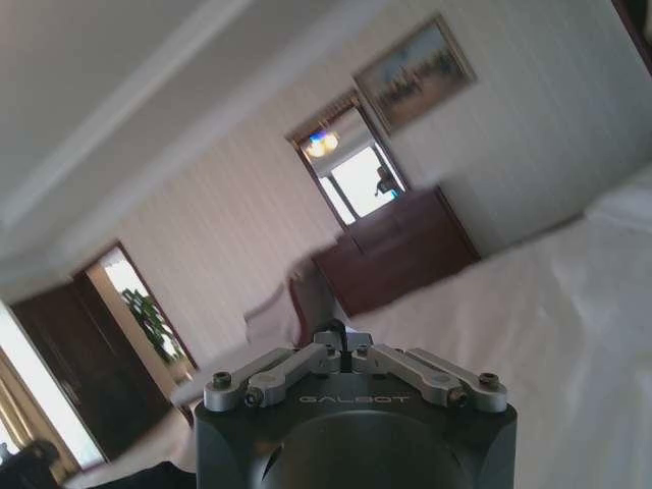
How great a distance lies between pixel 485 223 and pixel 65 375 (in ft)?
14.587

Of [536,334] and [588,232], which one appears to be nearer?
[536,334]

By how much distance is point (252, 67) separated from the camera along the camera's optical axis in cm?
326.4

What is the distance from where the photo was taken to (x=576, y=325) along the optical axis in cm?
78.8

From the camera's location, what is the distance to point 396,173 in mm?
3314

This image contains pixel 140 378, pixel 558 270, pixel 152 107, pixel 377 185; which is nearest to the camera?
pixel 558 270

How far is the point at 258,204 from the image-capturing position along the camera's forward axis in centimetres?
377.2

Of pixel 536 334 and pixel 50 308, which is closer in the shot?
pixel 536 334

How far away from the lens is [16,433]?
3978 mm

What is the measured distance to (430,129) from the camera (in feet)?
10.466

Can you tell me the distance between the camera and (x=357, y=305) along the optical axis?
321.6 centimetres

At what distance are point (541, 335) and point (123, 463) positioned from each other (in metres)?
4.371

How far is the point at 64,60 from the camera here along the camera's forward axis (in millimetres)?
2222

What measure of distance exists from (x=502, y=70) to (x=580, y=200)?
1.133m

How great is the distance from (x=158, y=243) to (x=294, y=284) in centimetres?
191.0

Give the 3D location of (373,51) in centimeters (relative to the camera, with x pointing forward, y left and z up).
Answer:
(318.2, -41.2, 157.4)

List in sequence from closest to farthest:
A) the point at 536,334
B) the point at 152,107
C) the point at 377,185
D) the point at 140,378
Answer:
the point at 536,334
the point at 152,107
the point at 377,185
the point at 140,378

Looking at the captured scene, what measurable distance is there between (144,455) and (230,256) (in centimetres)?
206.9

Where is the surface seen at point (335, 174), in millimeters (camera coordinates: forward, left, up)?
(3467, -119, 633)

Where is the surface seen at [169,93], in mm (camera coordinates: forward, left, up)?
(2925, 1123, 1140)

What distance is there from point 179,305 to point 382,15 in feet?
11.052

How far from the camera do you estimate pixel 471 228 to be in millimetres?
3268

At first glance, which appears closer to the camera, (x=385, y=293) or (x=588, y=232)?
(x=588, y=232)
